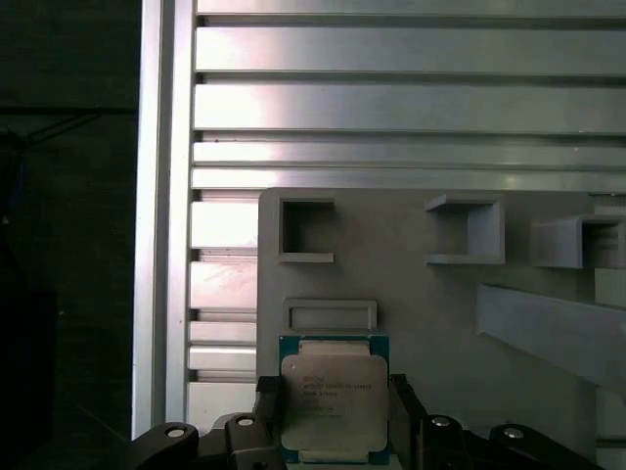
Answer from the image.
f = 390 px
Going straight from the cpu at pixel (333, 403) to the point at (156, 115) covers 21.6 cm.
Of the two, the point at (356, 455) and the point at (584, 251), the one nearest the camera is the point at (356, 455).
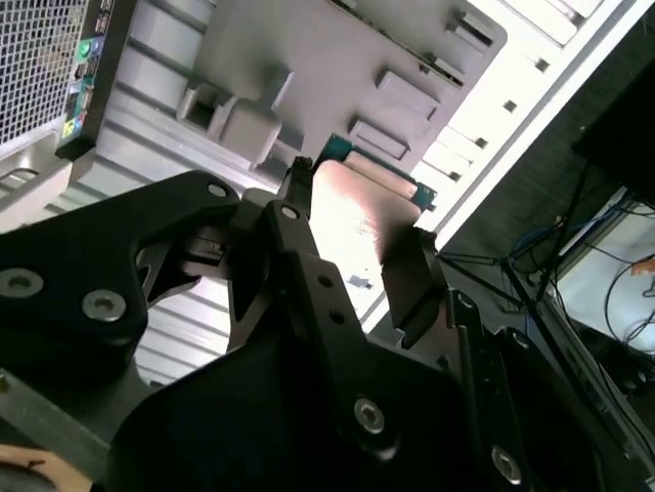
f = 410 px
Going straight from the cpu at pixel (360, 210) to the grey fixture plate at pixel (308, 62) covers 24.2 cm.
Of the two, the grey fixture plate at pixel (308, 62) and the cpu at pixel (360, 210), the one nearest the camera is the cpu.
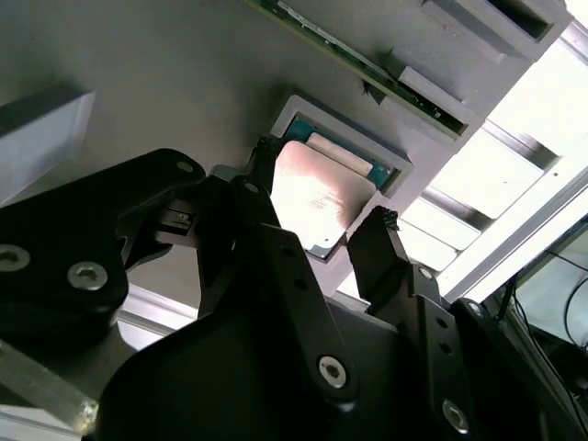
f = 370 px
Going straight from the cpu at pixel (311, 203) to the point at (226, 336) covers 8.8 cm.
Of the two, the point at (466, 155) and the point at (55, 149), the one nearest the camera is the point at (55, 149).
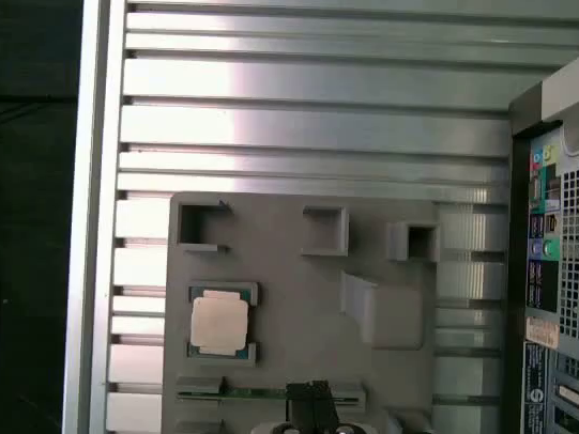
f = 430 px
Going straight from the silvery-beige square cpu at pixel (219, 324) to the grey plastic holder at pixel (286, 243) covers 8.2 cm.
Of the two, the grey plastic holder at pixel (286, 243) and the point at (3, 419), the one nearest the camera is the grey plastic holder at pixel (286, 243).
